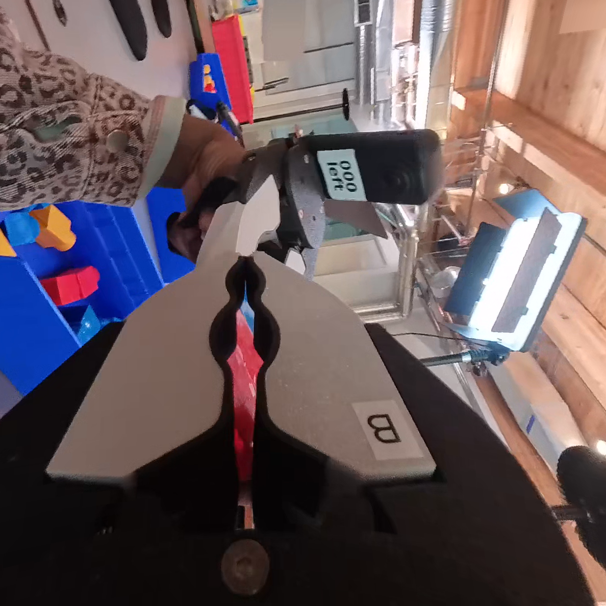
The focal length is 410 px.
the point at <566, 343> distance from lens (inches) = 146.3
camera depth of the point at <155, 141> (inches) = 10.9
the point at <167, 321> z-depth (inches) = 3.6
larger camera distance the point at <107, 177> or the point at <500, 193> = point at <500, 193>
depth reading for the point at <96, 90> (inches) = 9.8
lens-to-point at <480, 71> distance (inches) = 193.3
